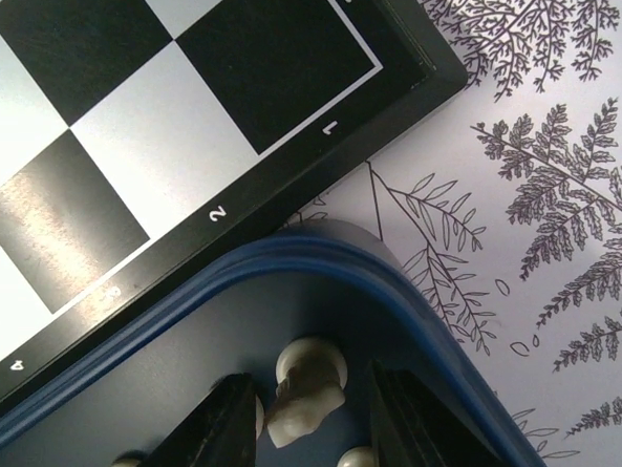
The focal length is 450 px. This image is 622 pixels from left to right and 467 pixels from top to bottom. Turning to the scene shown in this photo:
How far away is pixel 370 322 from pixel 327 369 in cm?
1.5

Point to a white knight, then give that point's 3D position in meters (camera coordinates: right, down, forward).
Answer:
[307, 391], at (-0.001, 0.035, 0.098)

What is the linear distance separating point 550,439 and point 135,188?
0.122 meters

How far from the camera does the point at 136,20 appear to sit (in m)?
0.100

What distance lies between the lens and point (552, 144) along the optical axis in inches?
4.32

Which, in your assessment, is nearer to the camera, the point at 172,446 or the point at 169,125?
the point at 172,446

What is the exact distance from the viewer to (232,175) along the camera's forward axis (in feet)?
0.331

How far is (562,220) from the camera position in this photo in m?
0.111

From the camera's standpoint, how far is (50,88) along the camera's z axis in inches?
4.05

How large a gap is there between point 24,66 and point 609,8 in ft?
0.452

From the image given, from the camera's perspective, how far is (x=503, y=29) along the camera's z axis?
0.109m

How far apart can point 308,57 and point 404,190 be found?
40 millimetres

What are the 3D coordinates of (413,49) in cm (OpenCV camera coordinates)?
(2.2, -3.9, 9.5)

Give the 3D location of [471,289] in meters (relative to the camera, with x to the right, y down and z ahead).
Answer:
(0.041, 0.014, 0.114)

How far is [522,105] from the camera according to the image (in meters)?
0.110

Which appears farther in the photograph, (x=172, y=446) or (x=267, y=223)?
(x=267, y=223)

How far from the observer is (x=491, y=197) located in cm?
11.2
